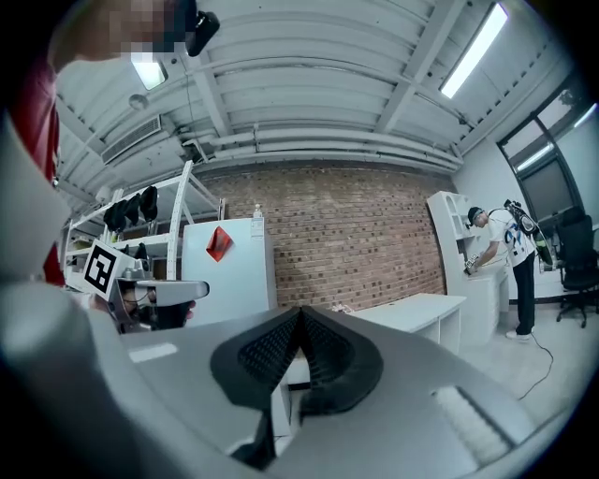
Please tell me the depth of the spot at pixel (357, 239) as seen from the camera.
(A) 4.6 feet
(B) 19.8 feet
(C) 9.5 feet
(D) 41.0 feet
=> A
Please tell me the depth of the spot at pixel (426, 219) as seen from the camera.
(A) 9.8 feet
(B) 5.0 feet
(C) 7.0 feet
=> B
Please tell me the depth of the spot at pixel (358, 150) as seen from the camera.
(A) 5.0 feet
(B) 9.2 feet
=> A
